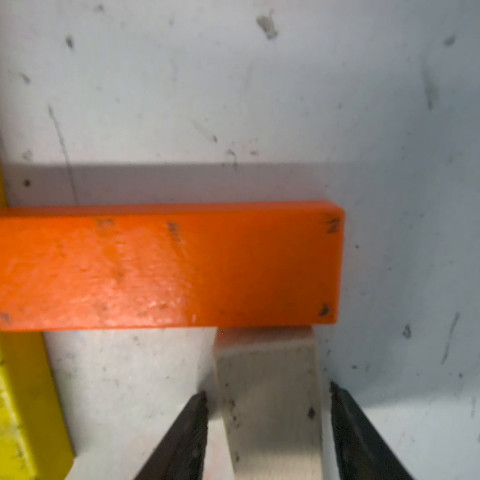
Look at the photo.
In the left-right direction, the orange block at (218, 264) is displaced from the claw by 0.011m to the left.
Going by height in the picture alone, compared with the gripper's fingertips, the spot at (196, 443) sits lower.
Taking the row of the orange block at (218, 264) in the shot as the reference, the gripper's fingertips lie below it.
